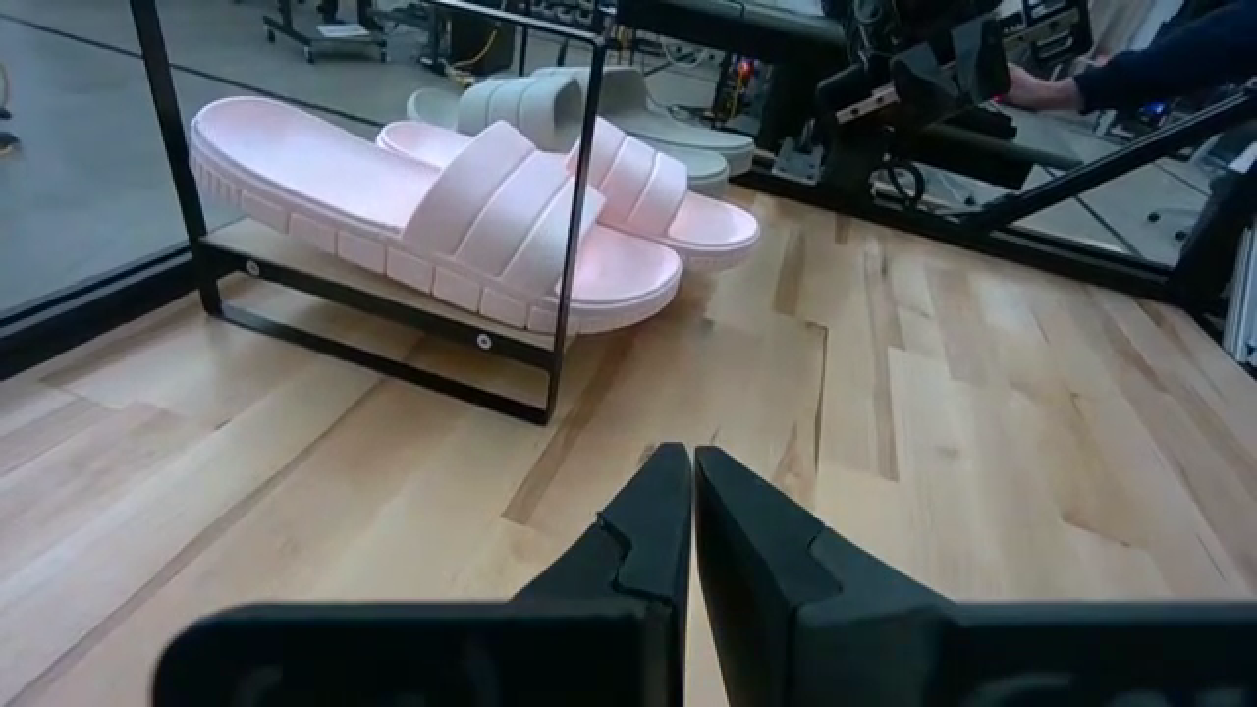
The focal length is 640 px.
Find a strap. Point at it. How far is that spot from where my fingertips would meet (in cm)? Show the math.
Where the fingertips would meet: at (693, 470), depth: about 11.0 cm
Strap: at (486, 224), depth: about 28.0 cm
Ahead = object depth - fingertip depth = 28.0 - 11.0 = 17.0 cm
Right of the fingertips: about -7.5 cm
Down from the fingertips: about -7.8 cm
Distance = sqrt(ahead^2 + right^2 + down^2) = sqrt(17.0^2 + (-7.5)^2 + (-7.8)^2) = 20.2 cm
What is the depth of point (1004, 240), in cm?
62.2
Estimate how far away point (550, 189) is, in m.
0.283
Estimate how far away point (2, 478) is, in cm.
22.1
